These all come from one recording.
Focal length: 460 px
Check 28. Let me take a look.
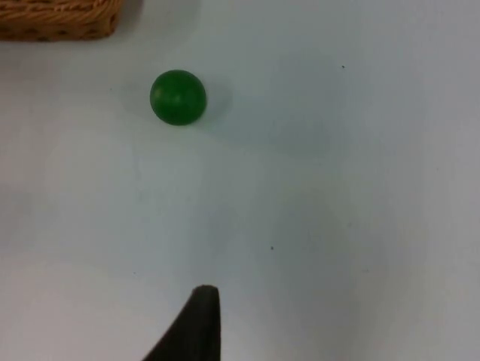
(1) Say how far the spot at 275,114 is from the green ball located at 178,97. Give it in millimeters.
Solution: 86 mm.
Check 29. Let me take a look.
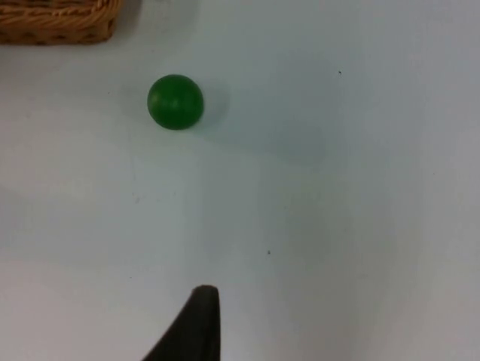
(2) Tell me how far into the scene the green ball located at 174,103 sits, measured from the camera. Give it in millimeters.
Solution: 360 mm.
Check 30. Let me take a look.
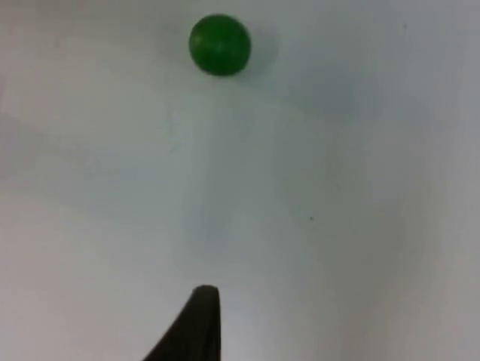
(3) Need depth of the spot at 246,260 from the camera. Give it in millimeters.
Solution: 330 mm.
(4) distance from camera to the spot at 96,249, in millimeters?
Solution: 333 mm.
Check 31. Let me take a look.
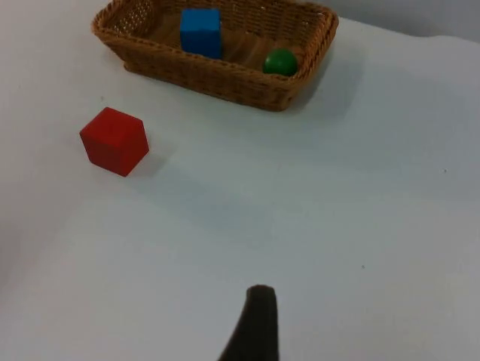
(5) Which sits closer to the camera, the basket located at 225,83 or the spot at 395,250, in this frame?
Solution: The spot at 395,250.
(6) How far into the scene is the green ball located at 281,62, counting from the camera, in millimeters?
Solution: 576 mm.
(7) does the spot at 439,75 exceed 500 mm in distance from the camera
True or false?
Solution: True.
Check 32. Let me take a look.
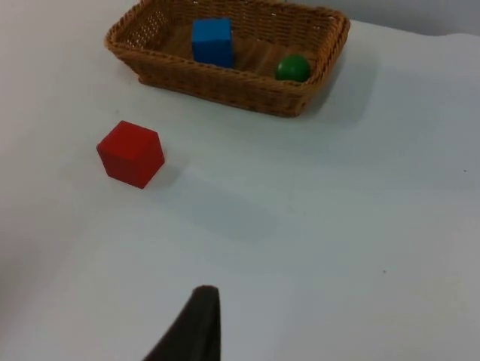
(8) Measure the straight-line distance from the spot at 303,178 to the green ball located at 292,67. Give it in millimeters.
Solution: 147 mm.
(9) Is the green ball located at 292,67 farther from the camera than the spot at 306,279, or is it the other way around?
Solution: The green ball located at 292,67.
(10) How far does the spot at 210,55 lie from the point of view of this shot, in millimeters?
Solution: 612 mm.
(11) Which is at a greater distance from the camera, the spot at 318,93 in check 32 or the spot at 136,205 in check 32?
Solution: The spot at 318,93 in check 32.
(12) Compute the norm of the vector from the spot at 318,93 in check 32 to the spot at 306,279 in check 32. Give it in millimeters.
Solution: 281 mm.
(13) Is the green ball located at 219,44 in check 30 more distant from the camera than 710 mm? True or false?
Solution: False.
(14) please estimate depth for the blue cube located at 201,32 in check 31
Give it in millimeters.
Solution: 596 mm.
